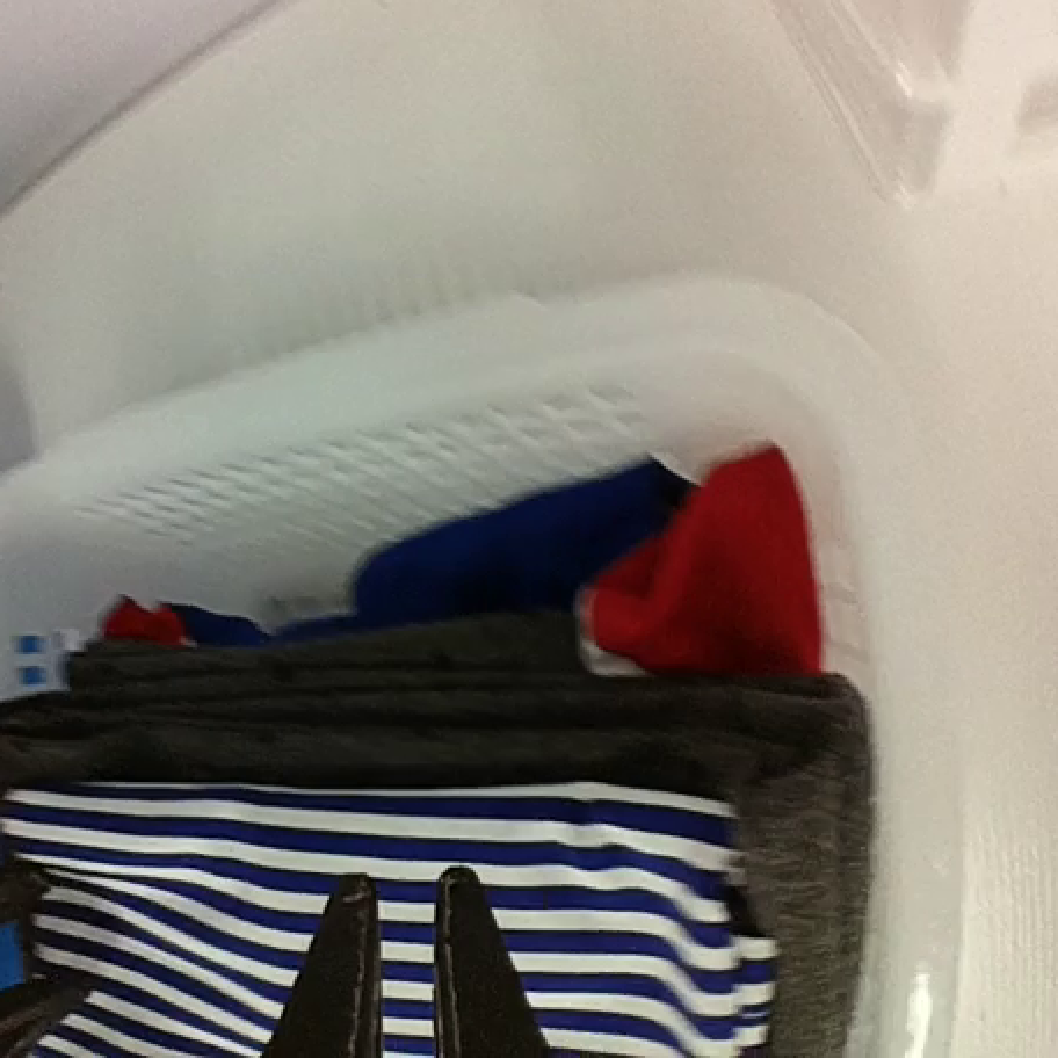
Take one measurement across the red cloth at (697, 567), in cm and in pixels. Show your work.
True size ≈ 3.9 cm
Edge pixels: (694, 487), (703, 675)
Size in the image = √((703 − 694)² + (675 − 487)²) = 188 px
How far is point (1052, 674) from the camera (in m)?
0.171
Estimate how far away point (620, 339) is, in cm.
13.8
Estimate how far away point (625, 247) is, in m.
0.239
